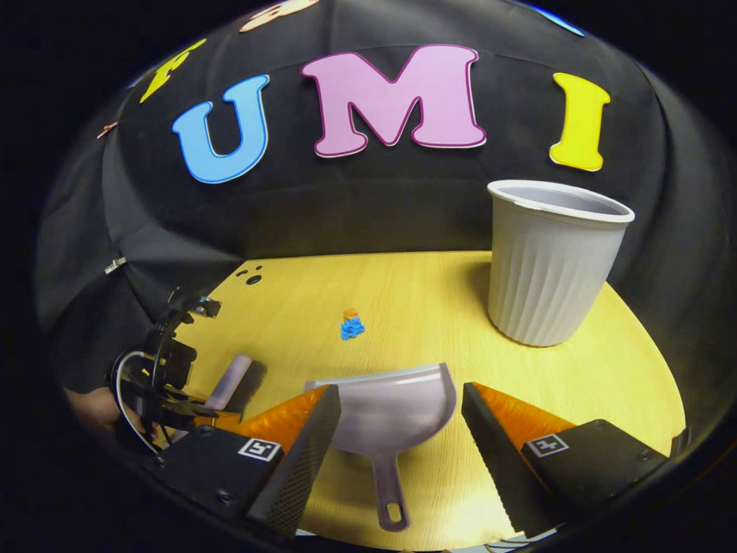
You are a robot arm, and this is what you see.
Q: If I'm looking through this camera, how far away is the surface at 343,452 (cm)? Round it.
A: 24 centimeters
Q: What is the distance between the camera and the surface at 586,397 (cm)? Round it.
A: 20 centimeters
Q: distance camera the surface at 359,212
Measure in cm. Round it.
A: 57 centimeters
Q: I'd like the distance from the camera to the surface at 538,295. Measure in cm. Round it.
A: 27 centimeters
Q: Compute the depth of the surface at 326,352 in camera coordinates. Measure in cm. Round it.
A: 40 centimeters
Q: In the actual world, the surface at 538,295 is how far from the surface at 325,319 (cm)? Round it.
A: 38 centimeters
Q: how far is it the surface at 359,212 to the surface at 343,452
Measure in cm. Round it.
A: 54 centimeters
